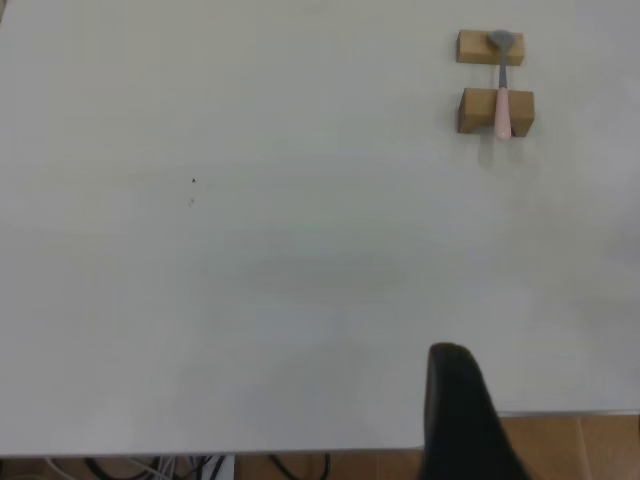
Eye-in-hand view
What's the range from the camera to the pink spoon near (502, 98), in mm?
539 mm
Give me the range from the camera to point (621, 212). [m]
0.540 m
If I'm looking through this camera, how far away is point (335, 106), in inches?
23.3 in
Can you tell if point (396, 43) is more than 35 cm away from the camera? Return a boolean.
true
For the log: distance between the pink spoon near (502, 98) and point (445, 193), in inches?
3.7 in
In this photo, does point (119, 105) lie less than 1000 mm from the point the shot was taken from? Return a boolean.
true
